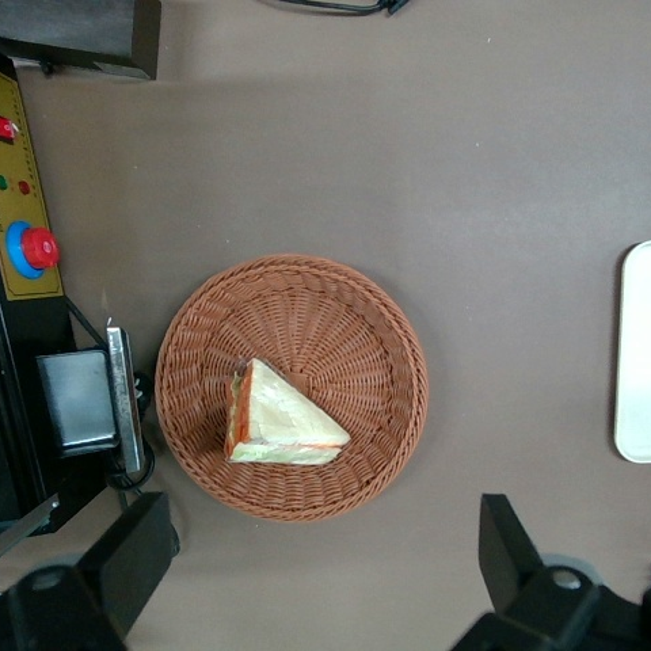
How much reach is still needed along the approach axis to get level with the round reddish-brown wicker basket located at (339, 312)?
=> Around 43.3 cm
Is my end effector aligned on the round reddish-brown wicker basket inside 0.7 cm? (Y/N)
=> N
